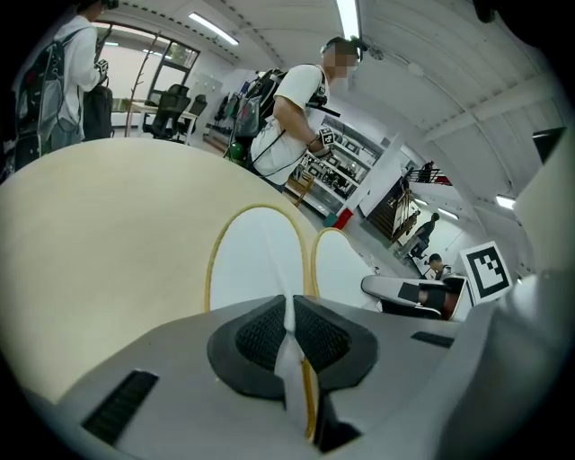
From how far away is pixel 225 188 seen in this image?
37.1cm

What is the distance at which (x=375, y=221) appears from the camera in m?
4.752

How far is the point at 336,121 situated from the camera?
85.07 inches

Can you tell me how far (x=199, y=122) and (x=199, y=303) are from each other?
5195mm

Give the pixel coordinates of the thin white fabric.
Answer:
[287, 337]

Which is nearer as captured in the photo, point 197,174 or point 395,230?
point 197,174

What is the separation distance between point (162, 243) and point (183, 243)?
0.033 m

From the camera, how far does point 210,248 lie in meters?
0.205

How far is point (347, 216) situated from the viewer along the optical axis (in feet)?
8.527

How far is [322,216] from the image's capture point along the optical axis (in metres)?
3.001

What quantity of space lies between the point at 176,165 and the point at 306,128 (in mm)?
566

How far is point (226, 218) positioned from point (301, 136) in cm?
57.0

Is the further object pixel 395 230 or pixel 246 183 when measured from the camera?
pixel 395 230

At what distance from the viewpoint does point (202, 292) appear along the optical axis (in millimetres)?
150

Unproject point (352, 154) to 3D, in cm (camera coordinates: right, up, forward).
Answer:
(116.6, 136.3, 219.1)

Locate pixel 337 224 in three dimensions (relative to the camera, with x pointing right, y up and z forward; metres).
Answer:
(0.994, 0.102, 2.717)

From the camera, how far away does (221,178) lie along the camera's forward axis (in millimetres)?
401

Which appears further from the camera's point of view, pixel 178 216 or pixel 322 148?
pixel 322 148
